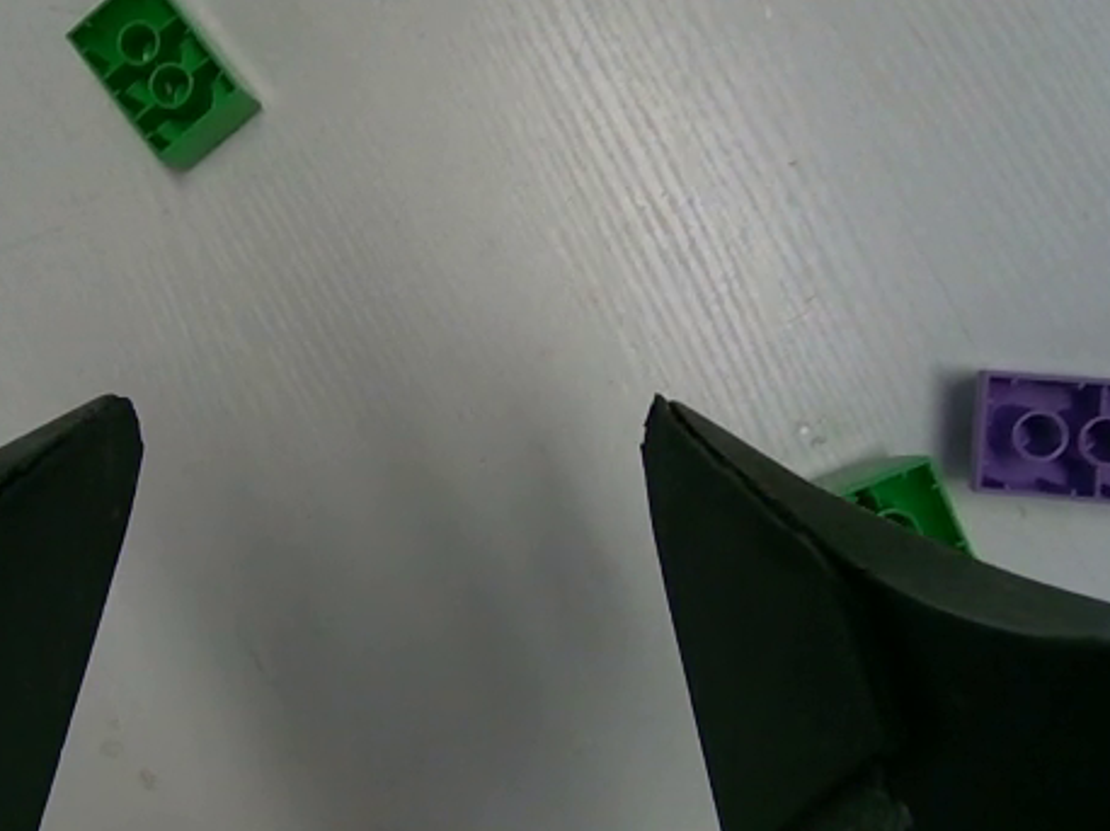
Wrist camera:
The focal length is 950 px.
- If someone said the green brick at (x=182, y=102) is to the right of the purple brick at (x=1055, y=434) in this photo, would they be right?
= no
- Using only one horizontal arrow key, which one, left or right, walks a crosshair from the purple brick at (x=1055, y=434) onto the green brick at (x=182, y=102)?
= left
